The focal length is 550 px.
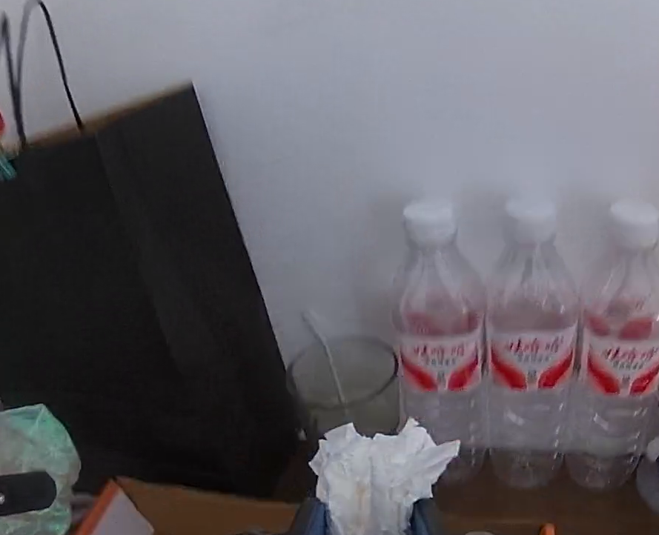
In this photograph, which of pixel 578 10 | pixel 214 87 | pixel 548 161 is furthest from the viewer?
pixel 214 87

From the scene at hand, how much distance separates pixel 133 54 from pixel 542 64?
0.915 ft

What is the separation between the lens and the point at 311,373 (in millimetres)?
420

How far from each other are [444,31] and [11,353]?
406mm

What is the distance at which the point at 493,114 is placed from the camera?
32.5cm

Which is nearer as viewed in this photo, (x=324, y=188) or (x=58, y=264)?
(x=58, y=264)

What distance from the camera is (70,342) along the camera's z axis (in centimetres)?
37.1

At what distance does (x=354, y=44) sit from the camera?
33.0cm

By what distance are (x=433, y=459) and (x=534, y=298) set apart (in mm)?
216

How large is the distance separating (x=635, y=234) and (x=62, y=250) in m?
0.35

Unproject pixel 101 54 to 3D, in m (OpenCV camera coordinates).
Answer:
(-0.173, -0.170, 0.377)

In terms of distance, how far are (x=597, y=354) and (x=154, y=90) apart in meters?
0.36

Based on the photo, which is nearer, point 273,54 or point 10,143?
point 273,54

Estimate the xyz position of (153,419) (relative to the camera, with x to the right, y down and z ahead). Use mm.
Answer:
(-130, 106, 378)

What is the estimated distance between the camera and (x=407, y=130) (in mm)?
346

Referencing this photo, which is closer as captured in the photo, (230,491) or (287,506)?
(287,506)

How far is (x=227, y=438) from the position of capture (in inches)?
14.78

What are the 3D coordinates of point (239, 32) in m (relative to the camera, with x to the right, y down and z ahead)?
(-0.061, -0.160, 0.346)

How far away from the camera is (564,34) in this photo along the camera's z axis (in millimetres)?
288

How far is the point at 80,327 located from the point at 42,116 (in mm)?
194

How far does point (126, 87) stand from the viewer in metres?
0.39

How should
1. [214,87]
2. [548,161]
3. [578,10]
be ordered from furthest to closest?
[214,87], [548,161], [578,10]

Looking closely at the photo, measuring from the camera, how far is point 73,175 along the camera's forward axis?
11.61 inches
